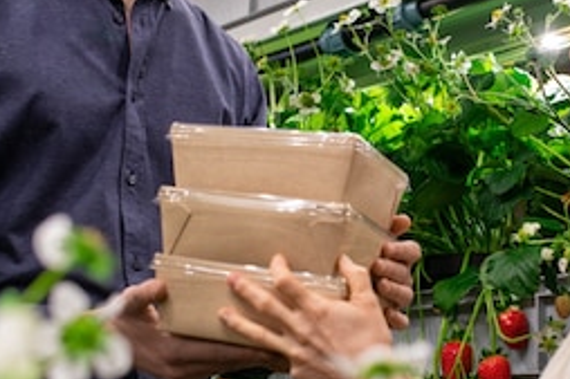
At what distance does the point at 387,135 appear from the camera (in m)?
3.03

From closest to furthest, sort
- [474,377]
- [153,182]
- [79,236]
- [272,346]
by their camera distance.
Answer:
[79,236] → [272,346] → [153,182] → [474,377]

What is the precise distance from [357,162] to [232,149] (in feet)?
0.43

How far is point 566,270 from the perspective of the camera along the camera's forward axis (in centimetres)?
242

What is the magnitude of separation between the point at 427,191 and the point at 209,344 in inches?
59.2

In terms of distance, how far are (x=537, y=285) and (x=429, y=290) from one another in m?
0.45

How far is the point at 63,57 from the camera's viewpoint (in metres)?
1.60

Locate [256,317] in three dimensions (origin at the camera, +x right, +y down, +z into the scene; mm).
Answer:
(-28, 127, 1219)

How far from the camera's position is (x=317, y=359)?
1.17 meters

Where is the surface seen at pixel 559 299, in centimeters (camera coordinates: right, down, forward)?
(52, 21, 231)

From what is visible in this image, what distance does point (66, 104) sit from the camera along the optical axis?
156 centimetres

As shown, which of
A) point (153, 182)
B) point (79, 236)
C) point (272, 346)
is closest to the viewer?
point (79, 236)

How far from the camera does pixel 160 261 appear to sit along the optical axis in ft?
4.17

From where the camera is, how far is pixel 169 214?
50.1 inches

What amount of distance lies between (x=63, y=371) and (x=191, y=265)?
92cm

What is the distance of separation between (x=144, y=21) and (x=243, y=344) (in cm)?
65

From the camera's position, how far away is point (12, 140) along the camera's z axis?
154 centimetres

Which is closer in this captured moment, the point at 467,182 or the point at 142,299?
the point at 142,299

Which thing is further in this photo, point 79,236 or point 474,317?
point 474,317

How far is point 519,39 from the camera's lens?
107 inches

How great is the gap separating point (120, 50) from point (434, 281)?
1.33 metres

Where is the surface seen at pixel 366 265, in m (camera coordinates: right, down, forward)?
(0.09, 0.08, 1.33)
